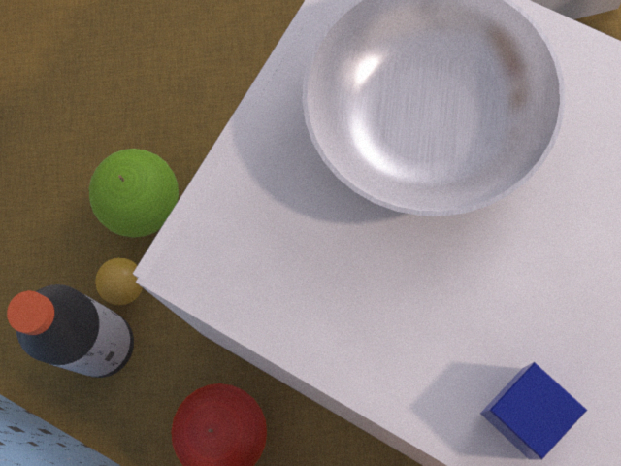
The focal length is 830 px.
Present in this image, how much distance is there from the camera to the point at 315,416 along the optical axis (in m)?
0.728

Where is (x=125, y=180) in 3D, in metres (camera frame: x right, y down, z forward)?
(-0.161, -0.046, 0.715)

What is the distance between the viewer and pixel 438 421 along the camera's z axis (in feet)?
1.609

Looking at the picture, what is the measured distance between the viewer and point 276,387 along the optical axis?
0.736 metres

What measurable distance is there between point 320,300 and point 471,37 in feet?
0.638

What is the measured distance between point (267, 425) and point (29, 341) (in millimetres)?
227

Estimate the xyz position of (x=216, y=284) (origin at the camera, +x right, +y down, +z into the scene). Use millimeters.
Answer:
(-59, 33, 519)

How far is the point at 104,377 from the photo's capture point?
29.32 inches

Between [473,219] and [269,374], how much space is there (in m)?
0.291

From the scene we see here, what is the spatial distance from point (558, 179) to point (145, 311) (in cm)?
40.1

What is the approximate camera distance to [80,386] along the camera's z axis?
2.444ft

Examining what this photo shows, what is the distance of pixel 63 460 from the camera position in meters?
0.607

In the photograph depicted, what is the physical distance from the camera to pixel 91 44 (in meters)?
0.834

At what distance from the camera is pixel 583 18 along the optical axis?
812mm

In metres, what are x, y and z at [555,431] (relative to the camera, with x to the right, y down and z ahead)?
(0.131, 0.106, 0.450)

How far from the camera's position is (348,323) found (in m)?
0.508

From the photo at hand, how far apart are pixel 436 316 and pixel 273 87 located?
18.4 centimetres
